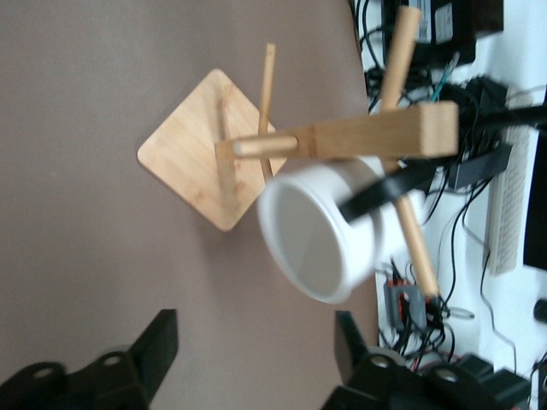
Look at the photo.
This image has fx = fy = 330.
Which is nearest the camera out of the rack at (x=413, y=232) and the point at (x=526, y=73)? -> The rack at (x=413, y=232).
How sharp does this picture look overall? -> Somewhat soft and blurry
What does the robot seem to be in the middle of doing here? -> It seems to be hanging a white mug on a wooden stand, or taking it off.
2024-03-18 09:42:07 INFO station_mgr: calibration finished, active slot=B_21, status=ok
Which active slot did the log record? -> B_21
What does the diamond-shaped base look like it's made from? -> Light-coloured wood
